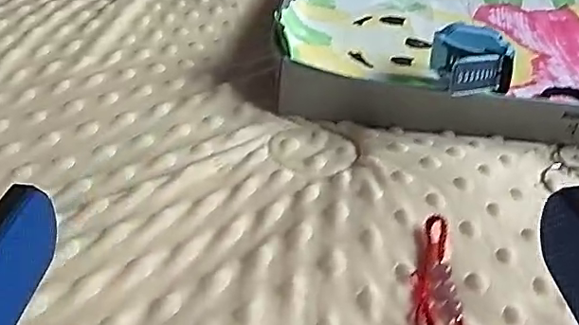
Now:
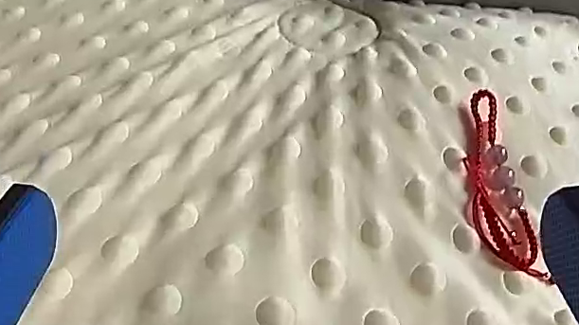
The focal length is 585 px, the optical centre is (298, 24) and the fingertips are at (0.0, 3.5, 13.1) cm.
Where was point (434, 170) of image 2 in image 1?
[384, 282]
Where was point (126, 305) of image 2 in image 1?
out of view
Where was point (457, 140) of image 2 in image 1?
[409, 258]
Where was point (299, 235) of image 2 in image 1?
out of view
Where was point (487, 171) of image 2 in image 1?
[432, 286]
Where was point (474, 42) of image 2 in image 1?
[439, 170]
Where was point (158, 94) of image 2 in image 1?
[157, 202]
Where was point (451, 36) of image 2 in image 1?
[419, 164]
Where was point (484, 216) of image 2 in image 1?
[424, 323]
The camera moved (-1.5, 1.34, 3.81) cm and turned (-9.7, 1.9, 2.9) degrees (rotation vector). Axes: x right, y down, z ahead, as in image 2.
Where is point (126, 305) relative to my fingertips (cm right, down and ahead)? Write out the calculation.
In image 1: out of view, so can't triangulate
Depth by eye ≈ 13.9 cm
Right of the camera ≈ -4.6 cm
Down from the camera ≈ 7.5 cm
From the fingertips = (right, down, depth) - fingertips = (-4.6, 7.5, 13.9) - (0.0, 3.5, 13.1) = (-4.6, 4.0, 0.8) cm
Would closing now pinch that exact spot? no
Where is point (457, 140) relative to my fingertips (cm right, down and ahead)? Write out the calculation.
In image 1: (409, 258)
Lens distortion: large, but it mostly cancels out here
With the camera's turn undone = (409, 258) rotated by (9.7, -1.9, -2.9) degrees = (393, 143)
Disparity in x = 393 - 457 = -64 px
Pixels from centre = 393 - 298 = 95 px
Depth = (focal length · move right - pixels from centre · move ahead) / disparity = (585 · (-1.5) - 95 · 3.81) / (-64) = (-877.5 - 361.95) / (-64) = -1239.45 / (-64) = 19.4 cm
Right of the camera ≈ 5.5 cm
Down from the camera ≈ 4.0 cm
From the fingertips = (right, down, depth) - fingertips = (5.5, 4.0, 19.4) - (0.0, 3.5, 13.1) = (5.5, 0.5, 6.3) cm
Would closing now pinch that exact spot? no
